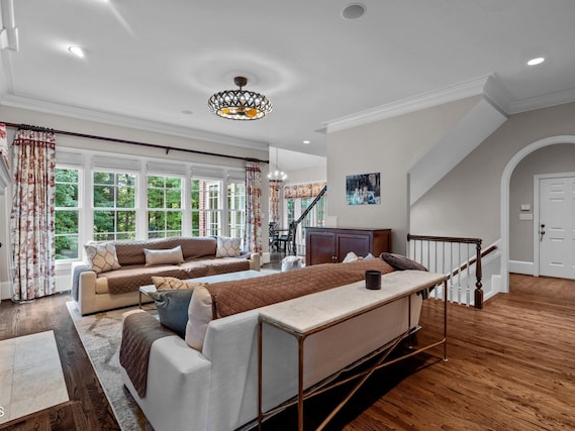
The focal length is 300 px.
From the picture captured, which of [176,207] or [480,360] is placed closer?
[480,360]

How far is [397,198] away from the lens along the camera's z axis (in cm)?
466

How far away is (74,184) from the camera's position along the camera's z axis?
497 centimetres

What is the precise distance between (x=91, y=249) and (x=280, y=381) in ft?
11.8

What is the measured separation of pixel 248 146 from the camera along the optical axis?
22.4ft

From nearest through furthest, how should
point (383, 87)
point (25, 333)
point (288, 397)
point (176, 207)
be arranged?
point (288, 397) → point (25, 333) → point (383, 87) → point (176, 207)

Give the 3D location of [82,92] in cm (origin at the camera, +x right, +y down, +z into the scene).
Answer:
(-275, -165, 414)

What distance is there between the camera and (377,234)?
4347mm

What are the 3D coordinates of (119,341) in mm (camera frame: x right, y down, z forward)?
(-1602, 1210, 2949)

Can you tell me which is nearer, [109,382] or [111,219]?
[109,382]

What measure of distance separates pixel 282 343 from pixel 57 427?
4.59 feet

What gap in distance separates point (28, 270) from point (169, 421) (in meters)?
4.18

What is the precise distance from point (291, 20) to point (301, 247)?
789cm

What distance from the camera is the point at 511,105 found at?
15.0 feet

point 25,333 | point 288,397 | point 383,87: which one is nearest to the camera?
point 288,397

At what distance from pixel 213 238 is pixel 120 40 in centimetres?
346

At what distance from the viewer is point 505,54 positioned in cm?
308

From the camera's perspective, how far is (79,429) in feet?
5.82

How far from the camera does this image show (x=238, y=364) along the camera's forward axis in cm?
158

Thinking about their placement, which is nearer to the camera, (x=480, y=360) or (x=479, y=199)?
(x=480, y=360)

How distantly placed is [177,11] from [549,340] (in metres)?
4.46

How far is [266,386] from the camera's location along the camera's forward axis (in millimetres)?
1714

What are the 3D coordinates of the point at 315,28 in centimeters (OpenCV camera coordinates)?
(25, -165, 269)
